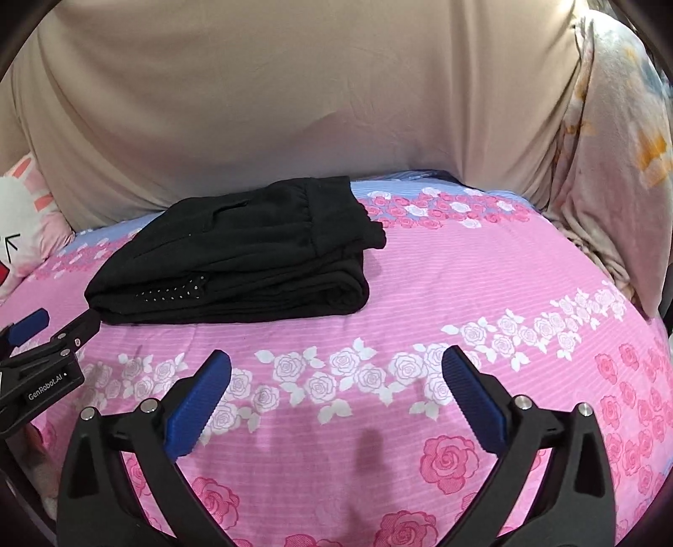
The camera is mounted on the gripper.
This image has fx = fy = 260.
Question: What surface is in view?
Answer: A pink floral sheet, likely on a bed

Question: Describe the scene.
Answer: A folded black garment lies on a pink, rose-patterned sheet, in front of a large beige cloth-covered backrest or cushion. Part of a white and pink cushion shows at the left, and a pale patterned cloth hangs at the right. Black gripper parts with blue pads reach in from the bottom and left edges.

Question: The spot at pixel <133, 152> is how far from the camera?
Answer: 32.8 centimeters

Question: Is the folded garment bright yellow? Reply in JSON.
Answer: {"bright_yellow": false, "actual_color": "black"}

